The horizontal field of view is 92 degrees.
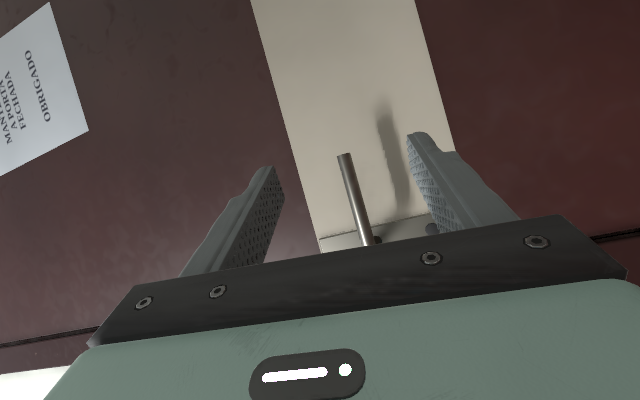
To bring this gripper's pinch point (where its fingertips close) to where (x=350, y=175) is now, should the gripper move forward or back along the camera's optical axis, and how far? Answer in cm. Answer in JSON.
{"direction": "forward", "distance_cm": 13.1}

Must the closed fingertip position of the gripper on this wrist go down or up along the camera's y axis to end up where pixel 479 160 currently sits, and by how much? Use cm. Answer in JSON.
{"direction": "up", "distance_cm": 2.4}

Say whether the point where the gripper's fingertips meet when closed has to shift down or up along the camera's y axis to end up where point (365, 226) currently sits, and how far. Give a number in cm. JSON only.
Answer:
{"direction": "down", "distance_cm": 4.6}

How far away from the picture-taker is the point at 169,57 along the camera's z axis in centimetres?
43.7

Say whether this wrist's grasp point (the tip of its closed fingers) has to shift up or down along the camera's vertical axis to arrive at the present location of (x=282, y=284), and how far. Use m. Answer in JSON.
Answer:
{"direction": "down", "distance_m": 0.038}

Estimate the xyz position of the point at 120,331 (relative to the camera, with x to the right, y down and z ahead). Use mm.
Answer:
(-46, 30, 72)

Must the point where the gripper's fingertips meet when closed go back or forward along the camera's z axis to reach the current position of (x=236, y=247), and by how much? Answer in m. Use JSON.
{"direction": "back", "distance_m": 0.067}

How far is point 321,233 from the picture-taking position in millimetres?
392

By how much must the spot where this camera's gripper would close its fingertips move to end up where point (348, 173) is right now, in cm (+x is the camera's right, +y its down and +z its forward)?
(1.6, -0.8, 13.1)

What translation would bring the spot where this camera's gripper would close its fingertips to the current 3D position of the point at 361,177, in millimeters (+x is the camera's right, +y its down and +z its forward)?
(37, -8, 186)

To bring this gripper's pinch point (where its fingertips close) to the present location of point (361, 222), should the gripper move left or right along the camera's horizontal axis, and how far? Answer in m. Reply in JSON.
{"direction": "right", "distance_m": 0.029}

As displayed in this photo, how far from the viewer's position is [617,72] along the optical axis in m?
0.29

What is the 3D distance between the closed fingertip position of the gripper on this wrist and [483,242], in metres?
0.12

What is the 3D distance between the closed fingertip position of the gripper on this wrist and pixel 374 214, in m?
0.20

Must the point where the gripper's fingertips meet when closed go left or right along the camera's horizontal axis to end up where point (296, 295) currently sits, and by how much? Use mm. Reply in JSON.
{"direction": "left", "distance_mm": 18}

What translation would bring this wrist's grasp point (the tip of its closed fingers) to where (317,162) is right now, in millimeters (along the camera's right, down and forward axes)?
(-16, -28, 201)

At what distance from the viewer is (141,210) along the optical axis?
47.8cm

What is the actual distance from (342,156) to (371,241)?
0.300ft
